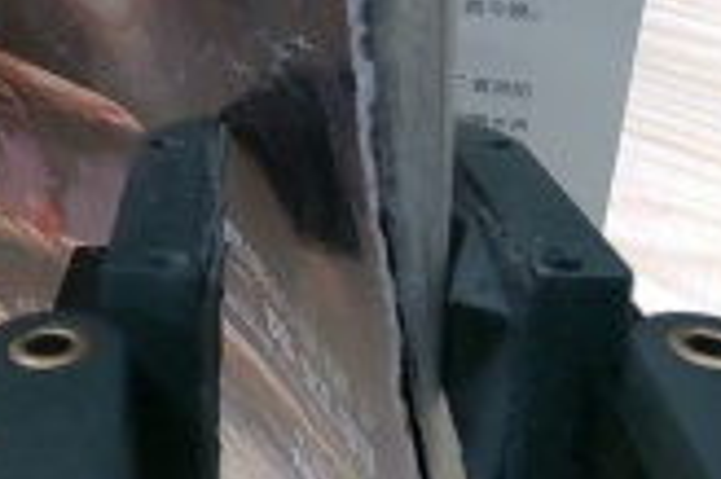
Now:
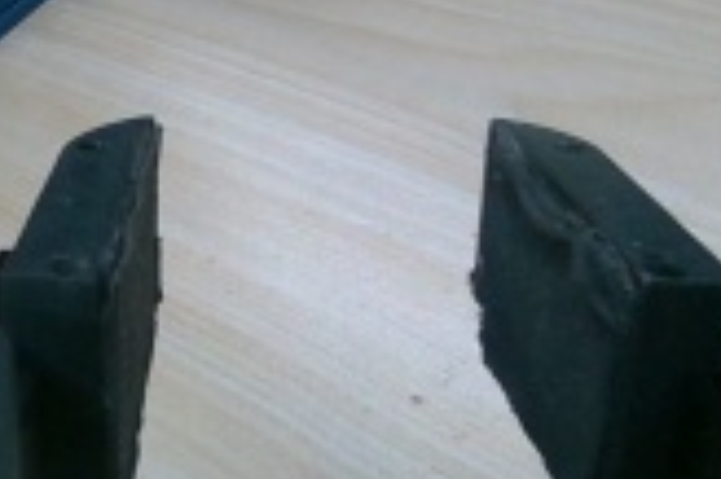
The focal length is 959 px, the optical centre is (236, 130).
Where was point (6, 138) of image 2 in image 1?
hidden
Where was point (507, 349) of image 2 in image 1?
on the gripper
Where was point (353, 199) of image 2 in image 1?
hidden
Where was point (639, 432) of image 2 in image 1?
on the gripper
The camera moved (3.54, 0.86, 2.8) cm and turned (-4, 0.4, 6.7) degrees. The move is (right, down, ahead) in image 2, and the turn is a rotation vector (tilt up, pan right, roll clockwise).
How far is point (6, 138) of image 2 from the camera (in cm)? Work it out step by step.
Same point in image 1: hidden, so can't triangulate
Estimated depth ~ 27.8 cm
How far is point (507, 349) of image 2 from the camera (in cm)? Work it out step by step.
Same point in image 1: it moves with the camera, so can't triangulate
Estimated depth ~ 9.1 cm
